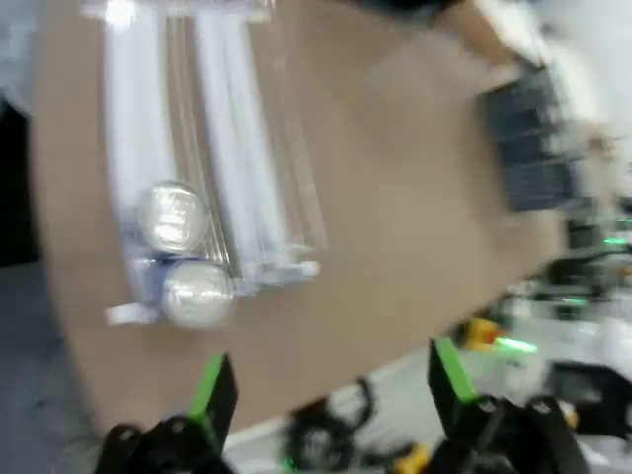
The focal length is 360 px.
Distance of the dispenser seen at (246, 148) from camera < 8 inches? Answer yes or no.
no
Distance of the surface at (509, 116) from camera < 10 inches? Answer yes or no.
no
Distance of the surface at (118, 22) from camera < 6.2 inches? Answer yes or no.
no
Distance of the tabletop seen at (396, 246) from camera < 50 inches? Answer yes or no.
yes
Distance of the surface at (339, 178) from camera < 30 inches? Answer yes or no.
yes
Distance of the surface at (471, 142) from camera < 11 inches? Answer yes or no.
no
